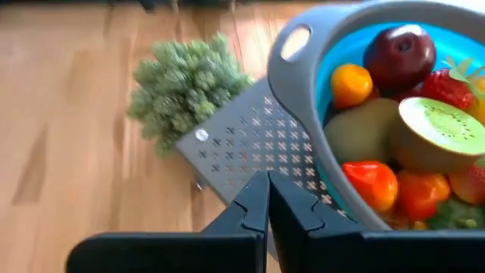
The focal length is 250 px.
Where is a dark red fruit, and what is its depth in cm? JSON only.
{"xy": [399, 55], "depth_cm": 16.4}
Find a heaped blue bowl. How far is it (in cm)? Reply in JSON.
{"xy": [344, 26], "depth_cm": 16.5}
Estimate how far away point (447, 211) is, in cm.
14.3
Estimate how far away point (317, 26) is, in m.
0.160
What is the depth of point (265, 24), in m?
0.454
